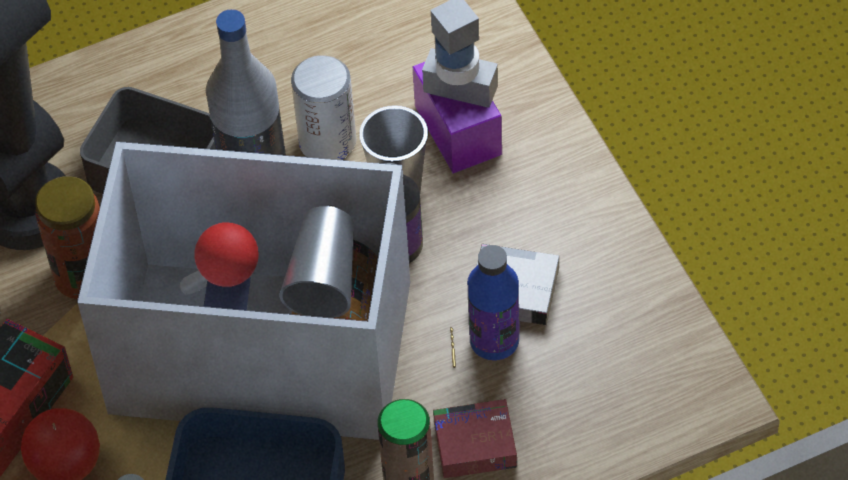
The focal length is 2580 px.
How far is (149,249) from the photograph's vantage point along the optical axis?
283.8 centimetres

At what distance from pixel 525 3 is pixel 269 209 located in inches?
62.35

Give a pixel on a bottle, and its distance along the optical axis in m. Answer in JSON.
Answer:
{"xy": [493, 305], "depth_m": 2.691}

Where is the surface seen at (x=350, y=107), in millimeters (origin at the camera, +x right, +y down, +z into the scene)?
(-82, -148, 2880)

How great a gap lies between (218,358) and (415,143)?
0.384m

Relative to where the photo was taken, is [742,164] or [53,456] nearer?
[53,456]

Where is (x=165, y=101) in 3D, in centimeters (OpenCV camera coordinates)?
(-29.2, -15.7, 292.1)

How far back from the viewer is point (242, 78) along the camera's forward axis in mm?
2721

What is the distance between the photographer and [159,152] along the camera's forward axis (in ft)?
8.796

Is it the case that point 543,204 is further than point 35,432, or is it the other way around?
point 543,204

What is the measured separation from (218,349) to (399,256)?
0.225 metres

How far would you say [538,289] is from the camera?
2.799m

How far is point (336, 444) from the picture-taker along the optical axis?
2.667 m

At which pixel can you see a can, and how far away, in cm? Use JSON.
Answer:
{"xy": [324, 108], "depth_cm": 284.6}

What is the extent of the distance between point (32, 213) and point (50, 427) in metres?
0.301

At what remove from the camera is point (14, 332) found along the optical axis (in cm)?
274.6

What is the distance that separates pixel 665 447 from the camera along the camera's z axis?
2.714 m

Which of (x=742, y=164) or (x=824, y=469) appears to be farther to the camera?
(x=742, y=164)

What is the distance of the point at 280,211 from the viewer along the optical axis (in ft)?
9.000
